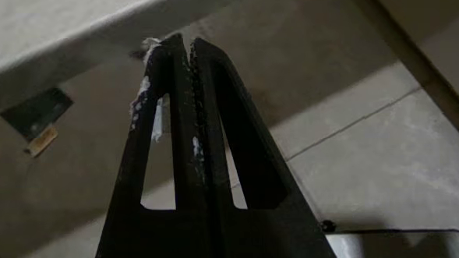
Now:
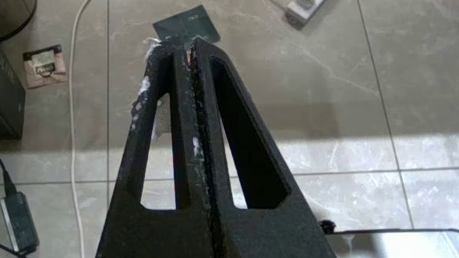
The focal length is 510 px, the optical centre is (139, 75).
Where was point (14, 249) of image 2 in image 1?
out of view
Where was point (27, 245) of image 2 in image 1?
out of view
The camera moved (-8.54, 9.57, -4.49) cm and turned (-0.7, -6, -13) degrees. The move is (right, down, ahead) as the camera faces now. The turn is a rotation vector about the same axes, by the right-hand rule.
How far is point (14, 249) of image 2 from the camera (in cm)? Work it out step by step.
Same point in image 1: out of view, so can't triangulate
Depth by eye ≈ 98.1 cm
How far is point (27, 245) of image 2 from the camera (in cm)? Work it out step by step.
Same point in image 1: out of view, so can't triangulate
Depth by eye ≈ 98.2 cm
